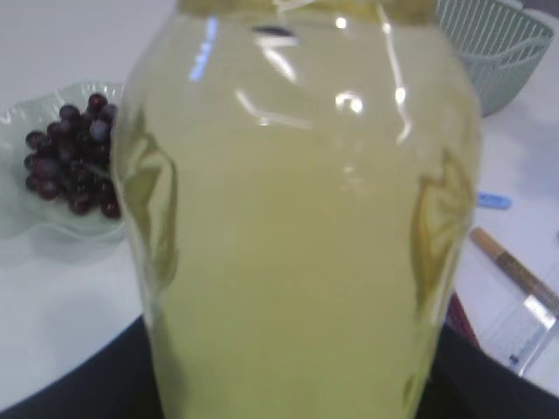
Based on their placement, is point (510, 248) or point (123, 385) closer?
point (123, 385)

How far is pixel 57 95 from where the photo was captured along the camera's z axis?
1.469 ft

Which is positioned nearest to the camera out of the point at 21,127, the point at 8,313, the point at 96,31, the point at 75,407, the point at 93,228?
the point at 75,407

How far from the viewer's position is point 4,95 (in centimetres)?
52.8

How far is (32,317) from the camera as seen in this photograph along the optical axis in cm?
32.6

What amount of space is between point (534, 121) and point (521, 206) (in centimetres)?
16.2

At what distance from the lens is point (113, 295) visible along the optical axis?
340 millimetres

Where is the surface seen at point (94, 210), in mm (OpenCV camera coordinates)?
(-167, 14, 391)

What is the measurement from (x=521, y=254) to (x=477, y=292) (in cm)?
6.5

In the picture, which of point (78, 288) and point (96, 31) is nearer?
point (78, 288)

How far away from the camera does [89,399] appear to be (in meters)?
0.067

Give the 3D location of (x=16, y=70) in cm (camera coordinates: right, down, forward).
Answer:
(-34.7, -16.5, 57.1)

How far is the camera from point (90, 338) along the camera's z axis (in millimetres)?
315

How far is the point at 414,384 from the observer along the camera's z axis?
0.080m

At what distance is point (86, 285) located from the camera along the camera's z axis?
34.6cm

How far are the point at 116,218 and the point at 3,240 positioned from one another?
3.83 inches

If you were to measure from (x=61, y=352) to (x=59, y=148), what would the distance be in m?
0.184
